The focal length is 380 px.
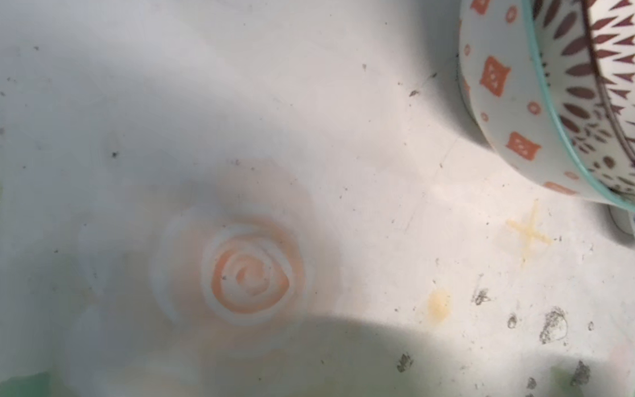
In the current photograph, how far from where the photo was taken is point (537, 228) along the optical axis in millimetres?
188

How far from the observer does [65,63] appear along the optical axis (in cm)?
10.6

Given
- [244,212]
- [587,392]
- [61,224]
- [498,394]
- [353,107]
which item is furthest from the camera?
[587,392]

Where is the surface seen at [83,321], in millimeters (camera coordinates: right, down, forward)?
(-65, 32, 103)

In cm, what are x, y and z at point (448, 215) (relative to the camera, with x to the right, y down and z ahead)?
(5.5, 0.8, 16.3)

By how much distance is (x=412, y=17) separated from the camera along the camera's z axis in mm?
158

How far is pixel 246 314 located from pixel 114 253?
43 mm

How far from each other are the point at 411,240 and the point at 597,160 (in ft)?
0.214

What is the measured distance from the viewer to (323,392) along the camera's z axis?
13.3 cm

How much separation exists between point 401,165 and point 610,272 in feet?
0.503

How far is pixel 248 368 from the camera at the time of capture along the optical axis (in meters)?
0.121

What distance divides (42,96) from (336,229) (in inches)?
3.71

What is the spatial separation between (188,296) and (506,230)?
0.469ft

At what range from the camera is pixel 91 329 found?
4.06 inches

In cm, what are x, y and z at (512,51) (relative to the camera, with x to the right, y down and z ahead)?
(5.5, -3.8, 11.4)

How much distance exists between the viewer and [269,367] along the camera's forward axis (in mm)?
125

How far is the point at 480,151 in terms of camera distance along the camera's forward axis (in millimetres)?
172

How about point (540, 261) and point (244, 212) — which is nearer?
point (244, 212)

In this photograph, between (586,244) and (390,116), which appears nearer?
(390,116)

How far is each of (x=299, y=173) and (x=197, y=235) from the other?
0.039m

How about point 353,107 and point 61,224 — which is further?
point 353,107

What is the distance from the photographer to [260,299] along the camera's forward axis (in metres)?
0.125

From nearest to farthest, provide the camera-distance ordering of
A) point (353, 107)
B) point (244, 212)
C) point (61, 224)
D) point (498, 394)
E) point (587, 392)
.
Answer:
point (61, 224) → point (244, 212) → point (353, 107) → point (498, 394) → point (587, 392)
